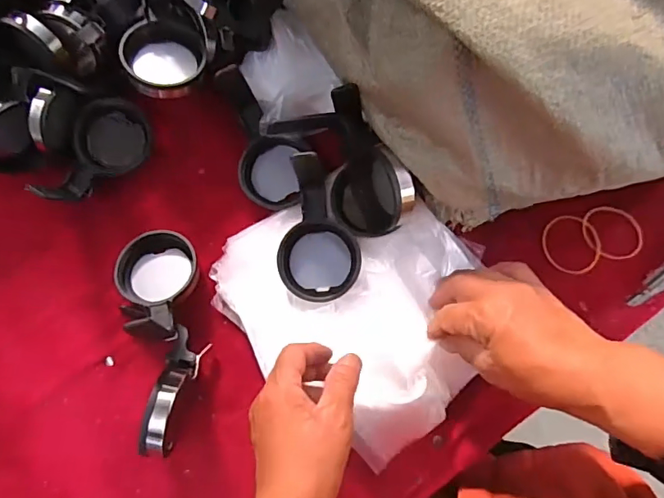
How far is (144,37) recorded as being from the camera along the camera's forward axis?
16.17 inches

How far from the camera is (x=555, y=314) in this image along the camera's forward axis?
12.95 inches

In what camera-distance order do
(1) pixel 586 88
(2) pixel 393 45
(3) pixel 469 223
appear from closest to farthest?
1. (1) pixel 586 88
2. (2) pixel 393 45
3. (3) pixel 469 223

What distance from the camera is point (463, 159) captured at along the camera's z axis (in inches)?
14.20

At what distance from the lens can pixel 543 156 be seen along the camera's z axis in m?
0.350

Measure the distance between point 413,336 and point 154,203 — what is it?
26.1 centimetres

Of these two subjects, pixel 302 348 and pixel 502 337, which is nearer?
pixel 502 337

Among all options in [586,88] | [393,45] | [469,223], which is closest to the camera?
[586,88]

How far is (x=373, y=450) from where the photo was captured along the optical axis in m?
0.388

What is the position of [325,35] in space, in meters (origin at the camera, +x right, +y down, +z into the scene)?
(-0.005, -0.161, 0.363)

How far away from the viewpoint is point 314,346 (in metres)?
0.367

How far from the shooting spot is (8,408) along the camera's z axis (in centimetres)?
42.8

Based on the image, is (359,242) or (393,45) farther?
(359,242)

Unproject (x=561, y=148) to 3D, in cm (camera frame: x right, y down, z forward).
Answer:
(15.5, -6.8, 33.2)

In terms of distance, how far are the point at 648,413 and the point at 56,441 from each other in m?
0.447

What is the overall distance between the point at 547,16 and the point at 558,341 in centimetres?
19.8

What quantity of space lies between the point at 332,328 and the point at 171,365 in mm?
136

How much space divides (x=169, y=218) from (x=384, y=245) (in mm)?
199

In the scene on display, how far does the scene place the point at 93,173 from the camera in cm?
43.8

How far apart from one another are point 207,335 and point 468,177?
0.255 meters

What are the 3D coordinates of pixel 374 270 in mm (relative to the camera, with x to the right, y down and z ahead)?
(36, 19, 425)

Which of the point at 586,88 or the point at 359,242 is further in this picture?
the point at 359,242

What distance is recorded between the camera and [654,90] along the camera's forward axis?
305 millimetres
